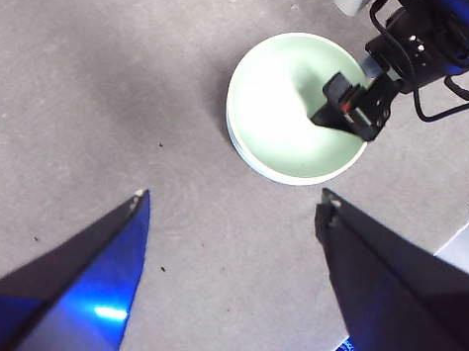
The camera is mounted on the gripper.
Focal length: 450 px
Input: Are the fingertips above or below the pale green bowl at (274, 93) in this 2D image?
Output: below
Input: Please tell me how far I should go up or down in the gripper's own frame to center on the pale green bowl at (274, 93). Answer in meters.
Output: down by 0.071m
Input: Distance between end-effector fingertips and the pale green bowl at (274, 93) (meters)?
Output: around 0.341m
